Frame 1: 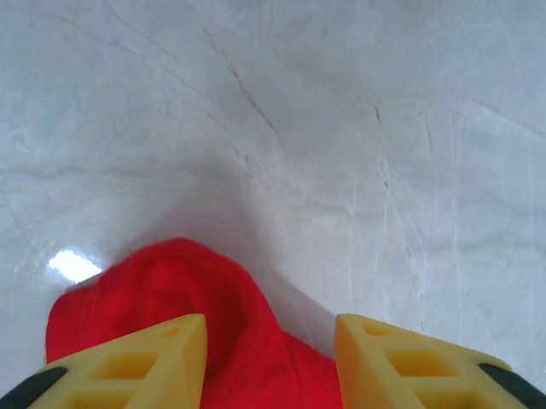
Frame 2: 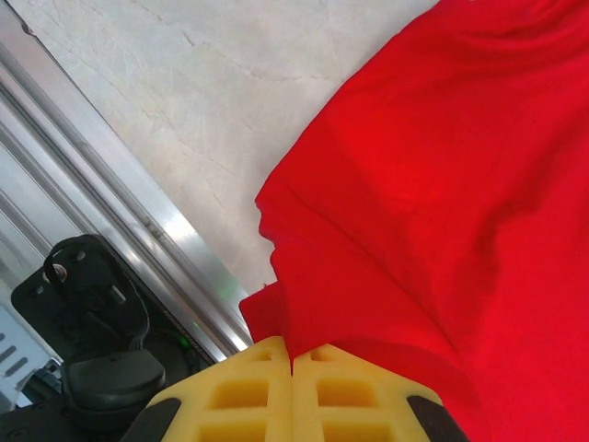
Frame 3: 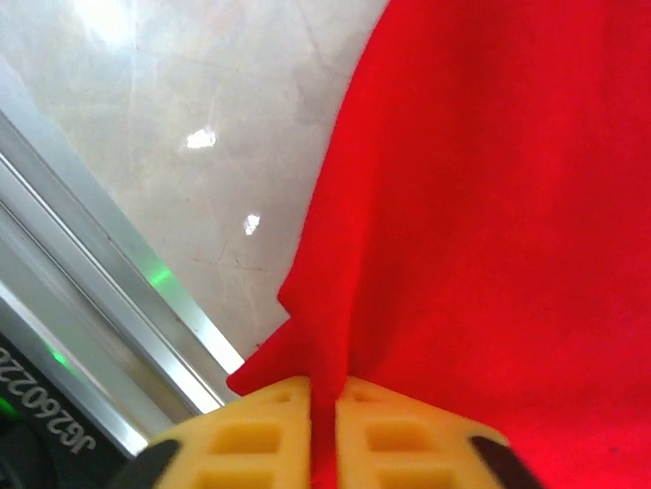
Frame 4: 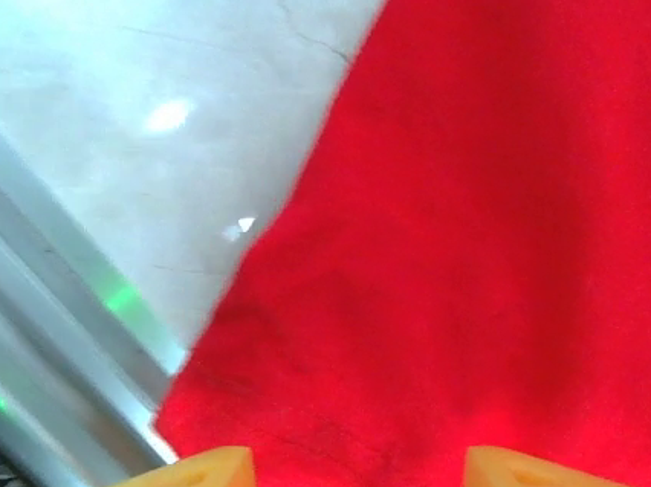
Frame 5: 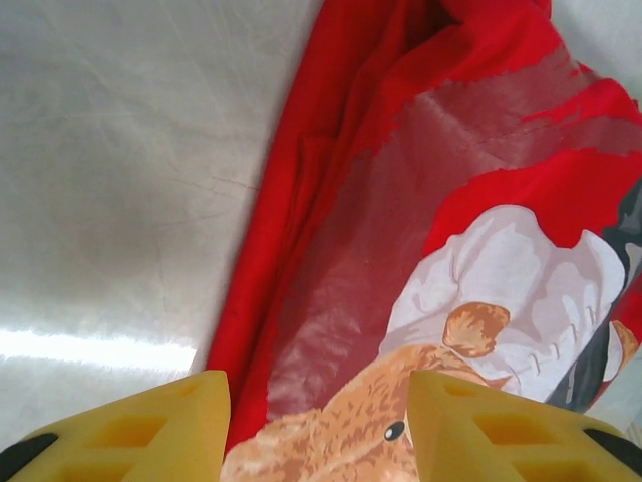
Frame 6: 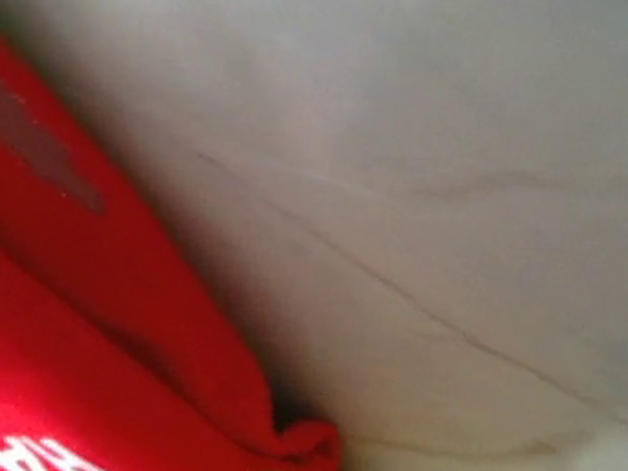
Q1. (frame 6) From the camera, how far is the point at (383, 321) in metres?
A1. ~0.06 m

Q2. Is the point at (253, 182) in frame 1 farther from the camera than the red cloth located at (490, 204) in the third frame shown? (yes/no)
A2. yes

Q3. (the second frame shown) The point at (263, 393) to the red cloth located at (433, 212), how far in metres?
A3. ~0.22 m

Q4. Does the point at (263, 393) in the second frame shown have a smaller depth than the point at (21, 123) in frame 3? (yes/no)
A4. yes

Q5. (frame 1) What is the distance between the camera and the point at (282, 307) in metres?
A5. ~0.14 m

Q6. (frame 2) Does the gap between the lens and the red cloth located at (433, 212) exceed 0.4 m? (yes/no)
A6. no

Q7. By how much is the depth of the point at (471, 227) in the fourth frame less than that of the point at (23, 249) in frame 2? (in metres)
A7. 0.14 m

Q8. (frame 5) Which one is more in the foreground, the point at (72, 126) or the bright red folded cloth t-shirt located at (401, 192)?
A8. the point at (72, 126)

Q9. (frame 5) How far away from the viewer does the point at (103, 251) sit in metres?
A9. ~0.10 m

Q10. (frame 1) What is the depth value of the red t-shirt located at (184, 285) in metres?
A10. ~0.11 m

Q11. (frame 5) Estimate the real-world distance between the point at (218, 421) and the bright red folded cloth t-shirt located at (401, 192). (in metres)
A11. ~0.08 m

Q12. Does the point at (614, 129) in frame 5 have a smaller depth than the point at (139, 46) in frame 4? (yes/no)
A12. no

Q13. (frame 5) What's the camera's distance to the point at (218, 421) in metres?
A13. ~0.09 m

